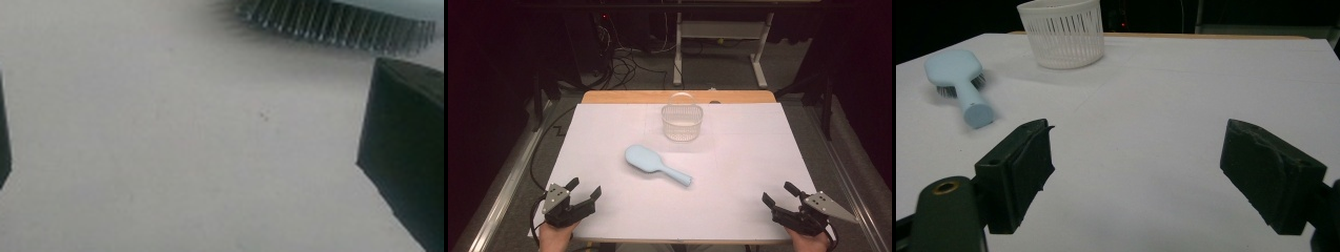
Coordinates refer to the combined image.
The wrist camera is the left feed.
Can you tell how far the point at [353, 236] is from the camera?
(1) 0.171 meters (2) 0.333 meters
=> (1) 0.171 meters
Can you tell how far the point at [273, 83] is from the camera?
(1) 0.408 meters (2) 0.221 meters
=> (2) 0.221 meters
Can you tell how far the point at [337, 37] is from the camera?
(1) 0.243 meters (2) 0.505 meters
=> (1) 0.243 meters
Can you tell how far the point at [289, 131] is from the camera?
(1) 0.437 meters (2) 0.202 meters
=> (2) 0.202 meters
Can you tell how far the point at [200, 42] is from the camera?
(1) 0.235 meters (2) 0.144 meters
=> (1) 0.235 meters
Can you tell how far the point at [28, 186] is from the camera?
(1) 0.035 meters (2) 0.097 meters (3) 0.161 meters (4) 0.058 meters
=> (3) 0.161 meters
